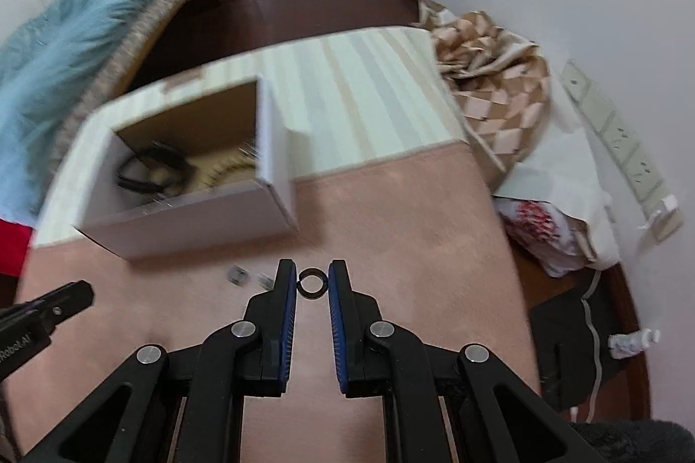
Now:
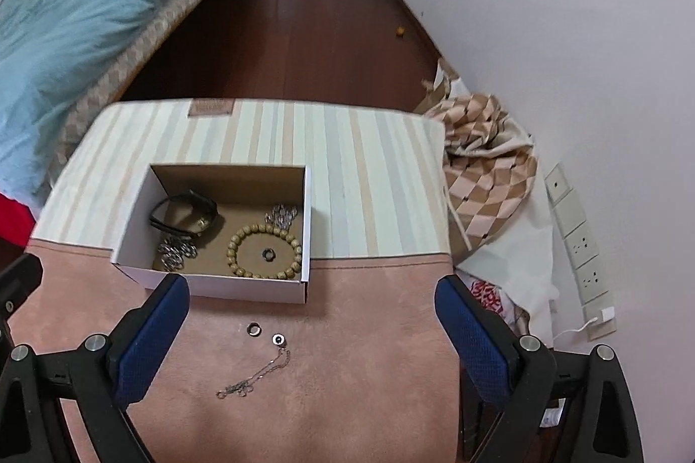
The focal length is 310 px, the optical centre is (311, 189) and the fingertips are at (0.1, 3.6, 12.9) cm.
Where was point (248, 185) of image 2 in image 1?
[210, 122]
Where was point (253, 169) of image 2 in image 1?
[207, 99]
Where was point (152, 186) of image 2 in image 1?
[118, 149]
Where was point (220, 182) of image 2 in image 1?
[182, 128]
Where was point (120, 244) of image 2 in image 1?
[86, 209]
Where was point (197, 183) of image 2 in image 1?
[159, 134]
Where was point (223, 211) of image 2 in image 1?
[194, 160]
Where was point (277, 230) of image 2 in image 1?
[250, 160]
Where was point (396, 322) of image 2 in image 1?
[415, 230]
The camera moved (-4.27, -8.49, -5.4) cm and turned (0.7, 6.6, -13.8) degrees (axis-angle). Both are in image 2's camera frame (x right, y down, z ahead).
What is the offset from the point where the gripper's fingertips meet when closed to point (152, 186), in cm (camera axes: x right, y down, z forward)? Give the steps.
Same point in image 1: (118, 149)
Lens distortion: too large to triangulate
Estimated depth ~ 30.8 cm
Right of the camera ~ -17.4 cm
Down from the camera ~ -0.4 cm
Offset = (right, down, depth) - fingertips = (-17.4, -0.4, 30.8) - (0.1, 3.6, 12.9) = (-17.5, -4.0, 17.9) cm
If I closed now, would that point be between the fingertips? no
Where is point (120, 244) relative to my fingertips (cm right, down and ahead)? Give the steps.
Same point in image 1: (86, 209)
Lens distortion: too large to triangulate
Estimated depth ~ 24.6 cm
Right of the camera ~ -17.8 cm
Down from the camera ~ 5.1 cm
Offset = (right, down, depth) - fingertips = (-17.8, 5.1, 24.6) - (0.1, 3.6, 12.9) = (-17.9, 1.5, 11.7) cm
If I closed now, would that point be between the fingertips? no
